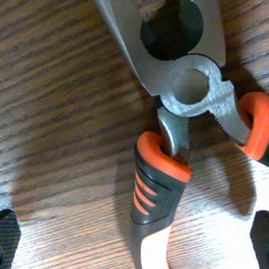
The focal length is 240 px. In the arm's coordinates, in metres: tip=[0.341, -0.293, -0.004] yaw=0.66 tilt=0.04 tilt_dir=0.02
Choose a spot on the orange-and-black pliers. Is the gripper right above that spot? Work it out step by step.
Orange-and-black pliers: at (196, 97)
Spot straight below the gripper: (133, 222)
Offset right in the picture ≈ 0.017 m
Offset up in the picture ≈ 0.054 m
Picture right, in the arm's axes = (cos(yaw), sin(yaw)) = (cos(0.66), sin(0.66)) = (0.790, 0.613)
Picture up, in the arm's axes = (-sin(yaw), cos(yaw)) = (-0.613, 0.790)
Move = offset right × picture right + offset up × picture up = 0.017 × (0.790, 0.613) + 0.054 × (-0.613, 0.790) = (-0.020, 0.053) m
New position = tip + move = (0.341, -0.293) + (-0.020, 0.053) = (0.321, -0.240) m
Length of the move = √((-0.020)² + 0.053²) = 0.057 m
Lined up (within 0.02 m)? 0.057 ≥ 0.02, so no
